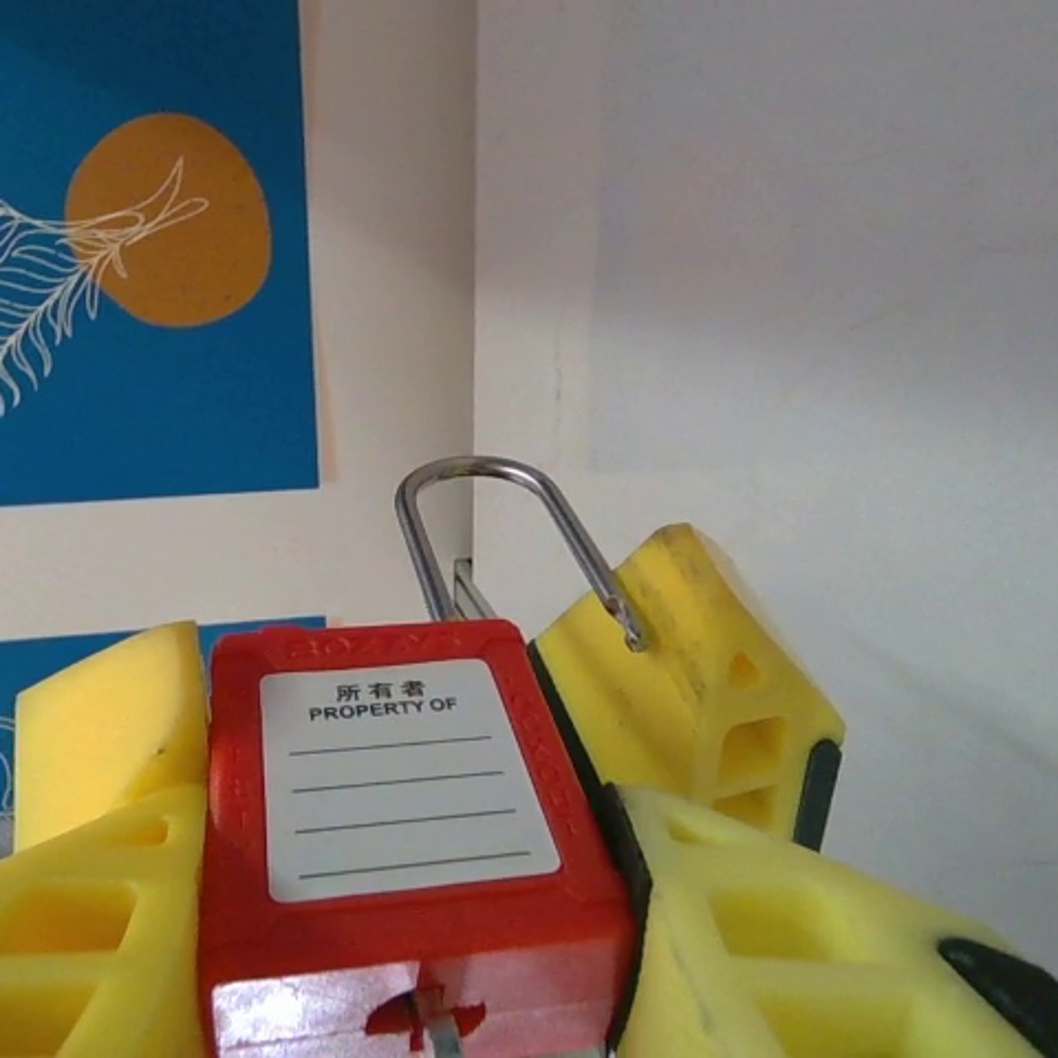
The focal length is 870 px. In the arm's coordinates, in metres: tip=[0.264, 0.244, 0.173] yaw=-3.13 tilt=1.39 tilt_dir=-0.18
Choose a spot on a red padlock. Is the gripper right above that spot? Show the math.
Red padlock: at (413, 774)
Where the gripper would land: right of the image
Gap right in the image ~ 0.006 m, after correcting for the viewing angle (in raw pixels, the point is left of the landing spot)
Gap up in the image ~ 0.012 m
Image right, in the arm's axes = (cos(yaw), sin(yaw)) = (cos(-3.13), sin(-3.13)) = (-1.000, -0.012)
Image up, in the arm's axes = (-sin(yaw), cos(yaw)) = (0.012, -1.000)
Move = gap right * image right + gap up * image up = 0.006 * (-1.000, -0.012) + 0.012 * (0.012, -1.000) = (-0.006, -0.012) m
New position = tip + move = (0.264, 0.244) + (-0.006, -0.012) = (0.258, 0.232) m
Distance to move = sqrt((-0.006)**2 + (-0.012)**2) = 0.013 m
Lined up (within 0.02 m)? 0.013 < 0.02, so yes
